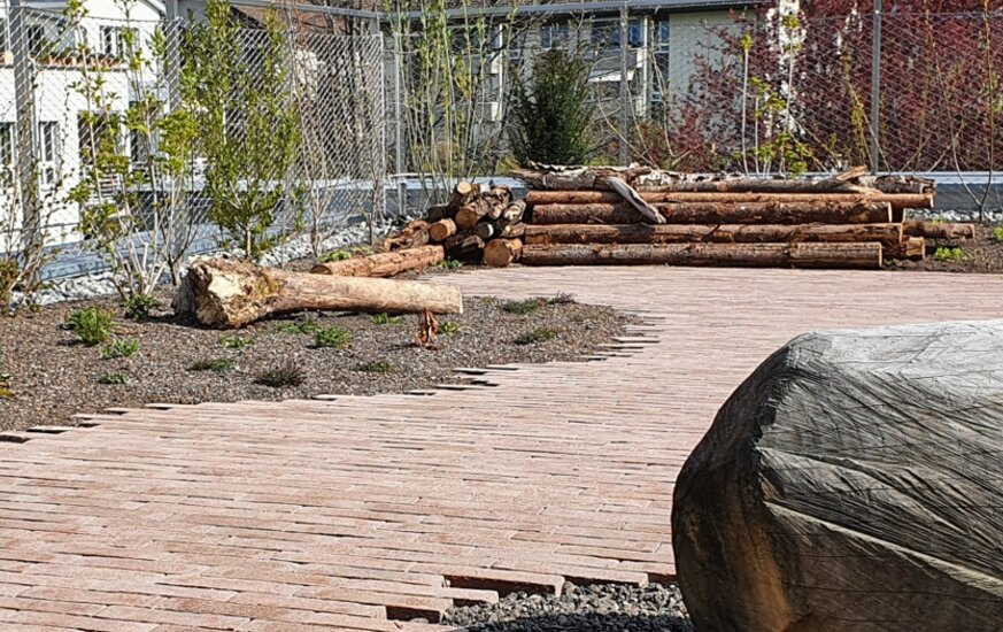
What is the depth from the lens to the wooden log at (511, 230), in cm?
1496.9
